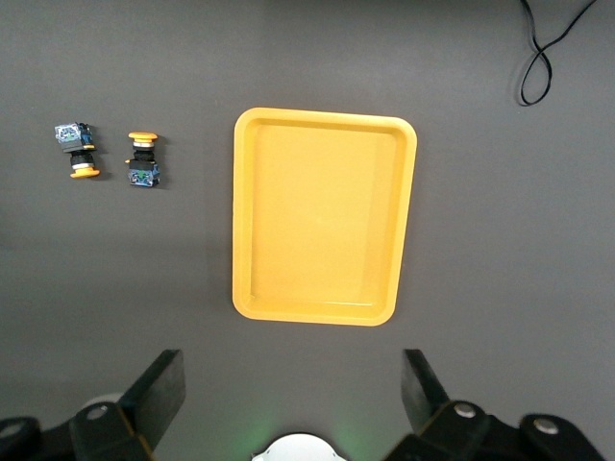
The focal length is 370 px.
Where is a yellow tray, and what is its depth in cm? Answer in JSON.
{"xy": [240, 216], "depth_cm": 56.7}
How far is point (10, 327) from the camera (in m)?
0.65
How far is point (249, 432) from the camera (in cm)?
70.4
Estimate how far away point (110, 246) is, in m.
0.61
